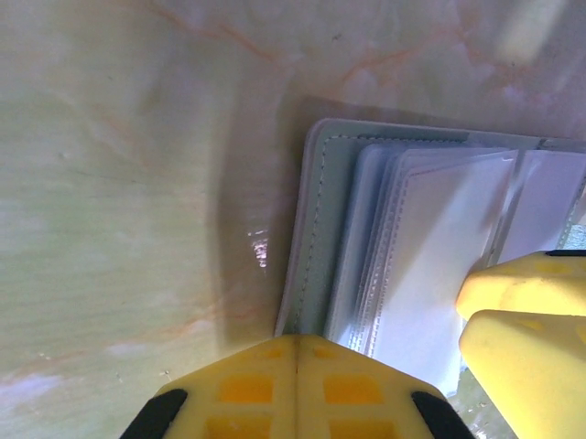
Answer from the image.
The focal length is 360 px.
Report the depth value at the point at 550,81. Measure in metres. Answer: 0.128 m
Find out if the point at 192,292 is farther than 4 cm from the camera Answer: Yes
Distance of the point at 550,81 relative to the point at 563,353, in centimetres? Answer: 9.8 cm
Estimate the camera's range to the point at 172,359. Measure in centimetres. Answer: 7.9 cm
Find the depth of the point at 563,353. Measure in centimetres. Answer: 8.1 cm
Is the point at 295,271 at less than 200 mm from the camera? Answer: Yes
